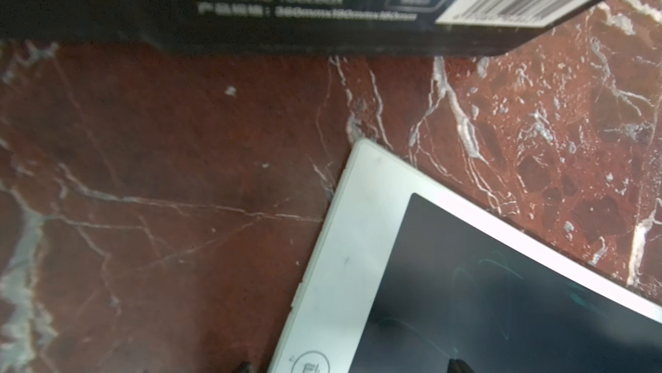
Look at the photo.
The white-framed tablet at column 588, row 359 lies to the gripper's right.
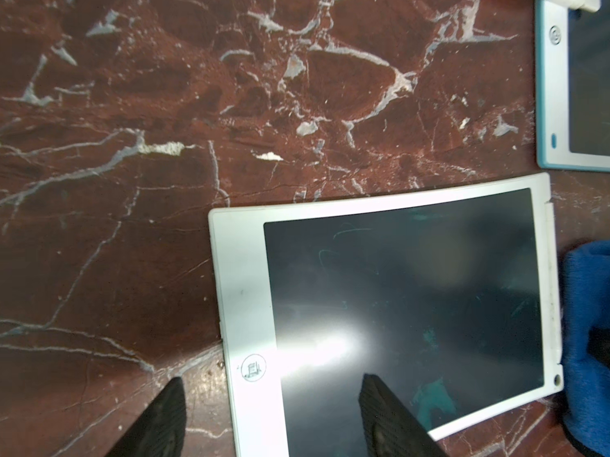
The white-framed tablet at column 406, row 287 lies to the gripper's right.
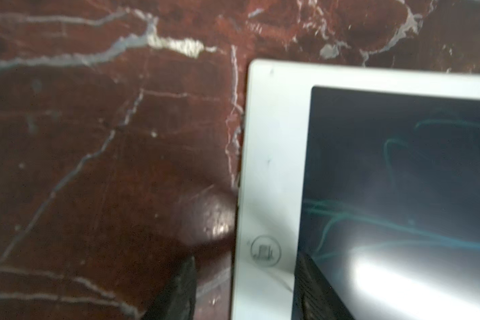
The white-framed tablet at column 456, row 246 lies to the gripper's right.
